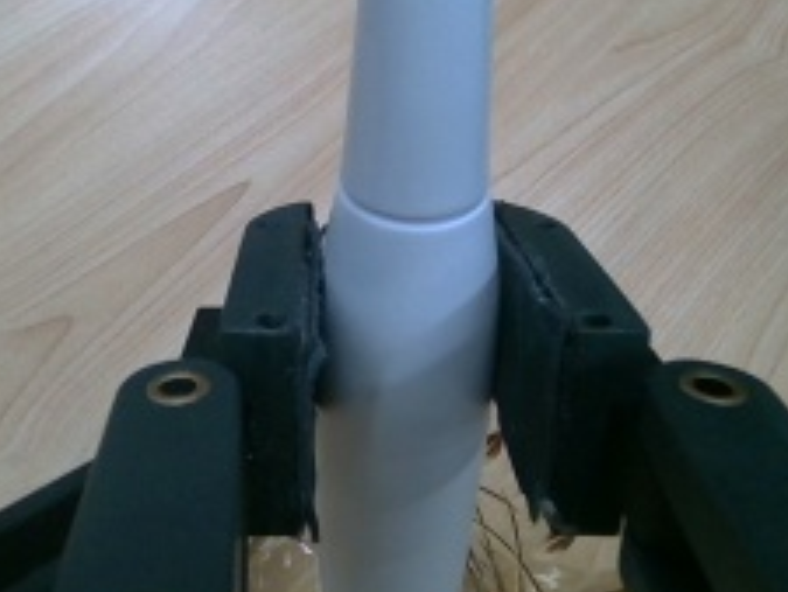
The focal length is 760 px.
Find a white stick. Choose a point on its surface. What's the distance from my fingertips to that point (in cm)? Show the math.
Where the fingertips would meet: at (387, 275), depth ≈ 11.4 cm
White stick: at (411, 253), depth ≈ 8.8 cm
Ahead = object depth − fingertip depth = 8.8 − 11.4 = -2.6 cm
Right of the fingertips ≈ 0.1 cm
Down from the fingertips ≈ -0.4 cm
Distance = √(ahead² + right² + down²) = √((-2.6)² + 0.1² + (-0.4)²) = 2.6 cm
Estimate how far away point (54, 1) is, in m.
0.295
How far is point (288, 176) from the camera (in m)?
0.258
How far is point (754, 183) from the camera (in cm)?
27.0
